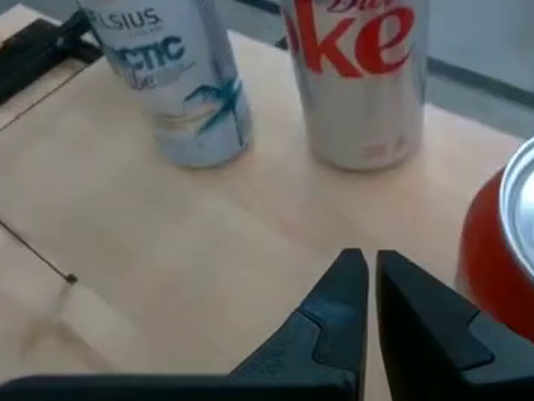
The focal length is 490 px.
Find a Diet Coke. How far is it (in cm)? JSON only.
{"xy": [351, 46], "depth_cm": 19.9}
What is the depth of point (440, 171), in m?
0.26
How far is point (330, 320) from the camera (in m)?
0.07
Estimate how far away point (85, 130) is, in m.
0.31
